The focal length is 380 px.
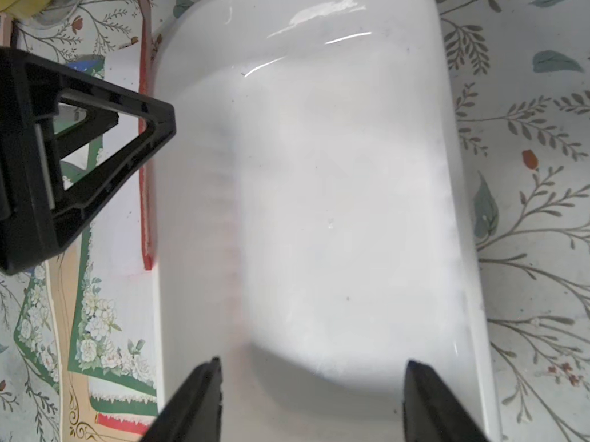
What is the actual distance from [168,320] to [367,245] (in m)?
0.116

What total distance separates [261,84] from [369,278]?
141 millimetres

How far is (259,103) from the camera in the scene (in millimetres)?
261

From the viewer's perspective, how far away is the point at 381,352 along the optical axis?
224 millimetres

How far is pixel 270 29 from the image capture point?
229mm

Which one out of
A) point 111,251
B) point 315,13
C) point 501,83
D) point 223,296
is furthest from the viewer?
point 111,251

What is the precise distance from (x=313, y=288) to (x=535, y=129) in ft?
0.492

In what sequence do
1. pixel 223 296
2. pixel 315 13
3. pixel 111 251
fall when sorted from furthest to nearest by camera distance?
pixel 111 251, pixel 223 296, pixel 315 13

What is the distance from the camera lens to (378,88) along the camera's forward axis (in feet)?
0.732

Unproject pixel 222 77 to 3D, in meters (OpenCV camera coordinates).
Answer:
(-0.050, -0.094, 0.261)

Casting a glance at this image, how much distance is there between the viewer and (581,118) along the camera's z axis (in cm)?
17.9

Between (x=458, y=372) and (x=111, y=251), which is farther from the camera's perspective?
(x=111, y=251)

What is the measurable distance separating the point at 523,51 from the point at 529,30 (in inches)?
0.41

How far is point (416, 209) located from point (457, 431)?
0.489ft

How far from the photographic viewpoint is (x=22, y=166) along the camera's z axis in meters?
0.132

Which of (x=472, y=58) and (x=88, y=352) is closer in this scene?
(x=472, y=58)

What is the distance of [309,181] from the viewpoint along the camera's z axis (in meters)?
0.244

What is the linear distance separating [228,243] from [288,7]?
14.6 cm

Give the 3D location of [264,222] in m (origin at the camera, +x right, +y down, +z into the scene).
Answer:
(-0.020, -0.001, 0.260)

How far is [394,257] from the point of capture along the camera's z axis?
22.0cm

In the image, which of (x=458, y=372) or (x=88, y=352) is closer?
(x=458, y=372)

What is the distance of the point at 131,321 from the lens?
30.2 cm

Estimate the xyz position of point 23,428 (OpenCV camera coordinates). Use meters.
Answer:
(-0.237, 0.167, 0.378)
